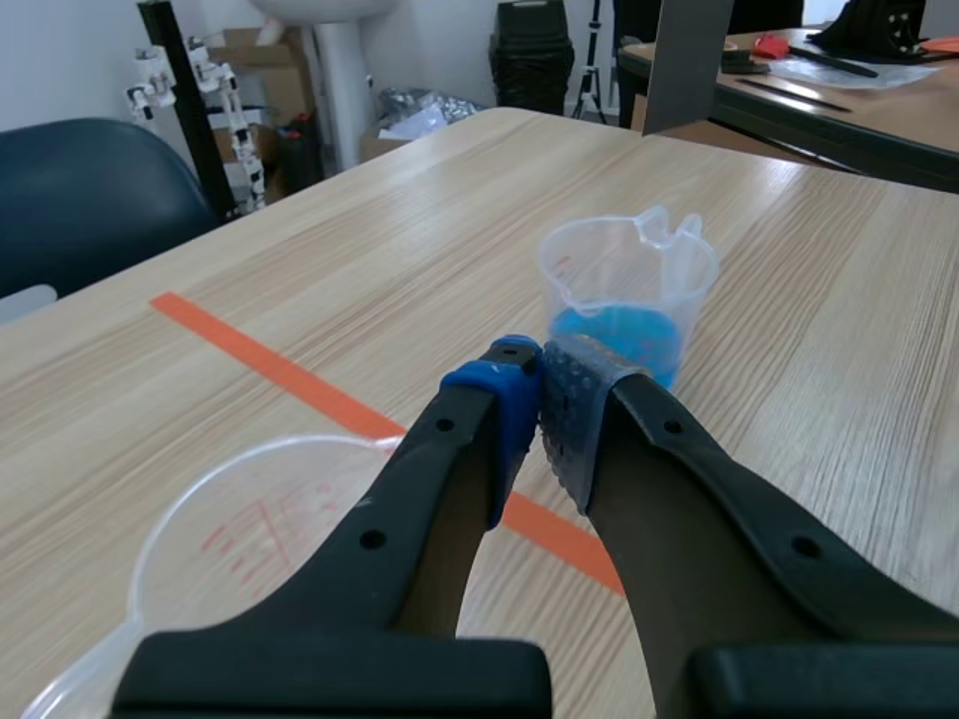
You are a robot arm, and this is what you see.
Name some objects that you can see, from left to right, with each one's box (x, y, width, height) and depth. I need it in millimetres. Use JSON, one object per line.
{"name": "dark blue chair", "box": [0, 118, 219, 179], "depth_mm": 585}
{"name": "clear plastic measuring cup", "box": [21, 436, 379, 283], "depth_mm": 209}
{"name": "orange tape strip", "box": [151, 292, 474, 303], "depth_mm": 291}
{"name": "cardboard box", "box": [208, 28, 107, 99], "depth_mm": 2161}
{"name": "black trash bin", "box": [490, 0, 84, 115], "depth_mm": 2179}
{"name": "clear plastic measuring cup", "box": [538, 205, 181, 183], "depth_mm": 366}
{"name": "blue liquid", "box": [550, 306, 132, 83], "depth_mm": 310}
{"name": "black tripod", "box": [571, 0, 37, 124], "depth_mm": 2295}
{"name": "red object", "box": [752, 34, 38, 26], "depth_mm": 971}

